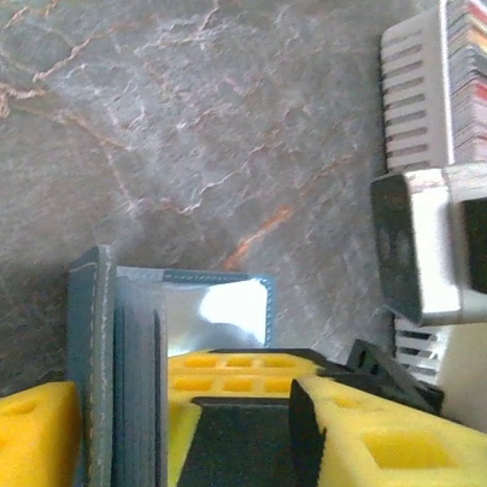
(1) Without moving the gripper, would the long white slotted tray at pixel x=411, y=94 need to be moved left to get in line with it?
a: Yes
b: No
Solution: a
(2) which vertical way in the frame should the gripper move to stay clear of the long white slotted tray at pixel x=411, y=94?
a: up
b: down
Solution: b
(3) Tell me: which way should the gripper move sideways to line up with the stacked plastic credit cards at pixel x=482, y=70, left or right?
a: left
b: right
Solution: b
